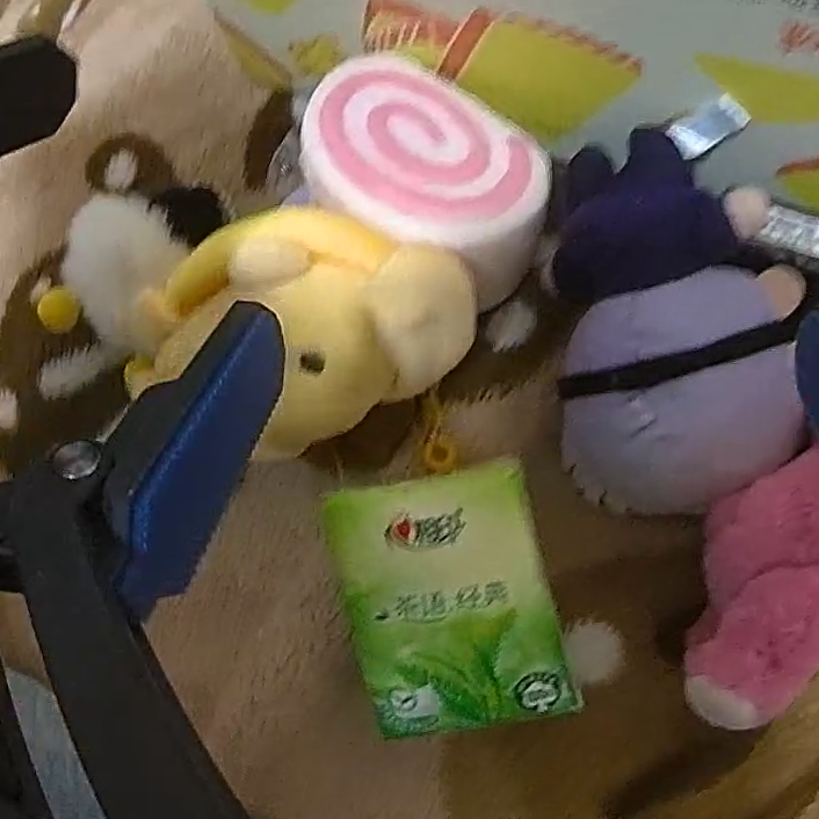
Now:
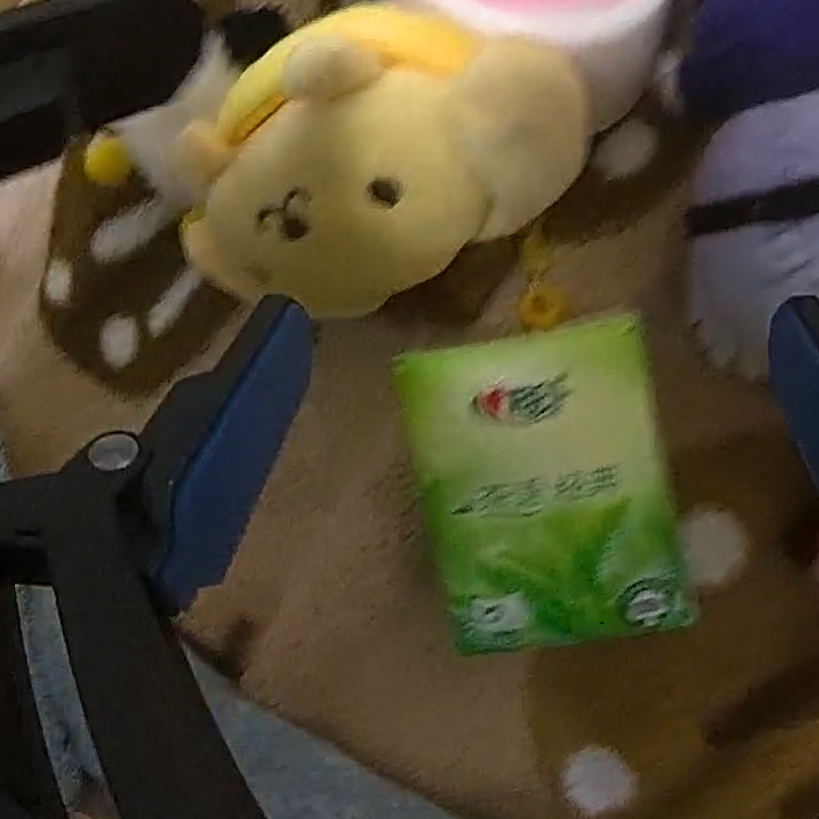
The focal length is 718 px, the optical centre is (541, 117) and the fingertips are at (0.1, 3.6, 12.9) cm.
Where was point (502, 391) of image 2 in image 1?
[410, 522]
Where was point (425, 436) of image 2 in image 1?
[346, 557]
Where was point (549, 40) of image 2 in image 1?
[446, 244]
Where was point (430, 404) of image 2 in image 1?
[350, 531]
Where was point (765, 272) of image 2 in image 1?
[622, 429]
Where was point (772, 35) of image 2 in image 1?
[629, 240]
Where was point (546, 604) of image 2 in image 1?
[454, 694]
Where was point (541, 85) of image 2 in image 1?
[439, 284]
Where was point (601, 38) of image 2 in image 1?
[488, 241]
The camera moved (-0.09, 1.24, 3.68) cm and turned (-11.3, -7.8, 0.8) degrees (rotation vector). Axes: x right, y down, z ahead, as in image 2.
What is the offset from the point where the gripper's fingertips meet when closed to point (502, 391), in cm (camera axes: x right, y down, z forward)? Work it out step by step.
In image 1: (410, 522)
Lens distortion: too large to triangulate
Depth by eye: about 14.5 cm
Right of the camera: about -0.8 cm
Down from the camera: about 5.8 cm
From the fingertips = (right, down, depth) - fingertips = (-0.8, 5.8, 14.5) - (0.1, 3.6, 12.9) = (-0.9, 2.2, 1.6) cm
Between the fingers? no
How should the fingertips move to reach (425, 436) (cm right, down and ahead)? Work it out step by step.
In image 1: (346, 557)
Lens distortion: too large to triangulate
Depth by eye: about 14.4 cm
Right of the camera: about -2.5 cm
Down from the camera: about 7.0 cm
From the fingertips = (right, down, depth) - fingertips = (-2.5, 7.0, 14.4) - (0.1, 3.6, 12.9) = (-2.6, 3.4, 1.5) cm
Between the fingers? no
